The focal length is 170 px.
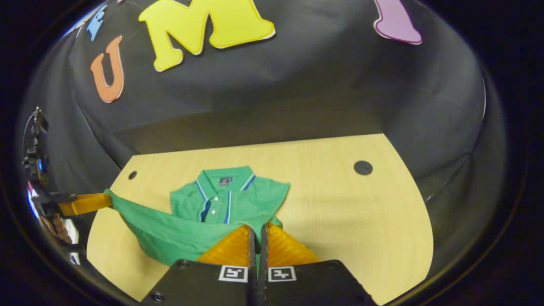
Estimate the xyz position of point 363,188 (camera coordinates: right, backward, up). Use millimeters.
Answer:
(225, -348, -99)

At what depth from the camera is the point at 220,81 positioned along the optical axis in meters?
0.35

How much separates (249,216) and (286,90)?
33.7 centimetres

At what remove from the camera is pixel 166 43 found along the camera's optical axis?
0.26 metres

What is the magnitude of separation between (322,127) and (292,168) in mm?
166

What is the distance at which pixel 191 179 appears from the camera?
0.46m

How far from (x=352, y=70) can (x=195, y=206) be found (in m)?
0.54

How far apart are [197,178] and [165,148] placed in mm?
261

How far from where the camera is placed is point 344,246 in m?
0.25

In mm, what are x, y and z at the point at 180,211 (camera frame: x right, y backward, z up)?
(-234, -351, -176)

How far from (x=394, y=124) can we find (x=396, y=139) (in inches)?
2.57

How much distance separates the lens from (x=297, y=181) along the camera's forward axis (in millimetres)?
405

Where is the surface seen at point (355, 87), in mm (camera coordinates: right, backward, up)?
(210, -336, 181)

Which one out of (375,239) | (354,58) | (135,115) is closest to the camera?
(375,239)

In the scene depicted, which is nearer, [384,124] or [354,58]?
[354,58]

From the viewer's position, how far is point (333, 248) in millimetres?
250

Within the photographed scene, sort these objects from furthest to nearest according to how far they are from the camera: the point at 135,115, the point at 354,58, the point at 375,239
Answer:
1. the point at 135,115
2. the point at 354,58
3. the point at 375,239

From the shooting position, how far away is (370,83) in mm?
317

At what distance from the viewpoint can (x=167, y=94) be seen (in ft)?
1.23

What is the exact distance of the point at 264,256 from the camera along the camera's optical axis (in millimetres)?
84

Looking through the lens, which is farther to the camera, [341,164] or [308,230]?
[341,164]

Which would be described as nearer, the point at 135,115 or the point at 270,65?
the point at 270,65

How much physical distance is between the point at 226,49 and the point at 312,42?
187 millimetres
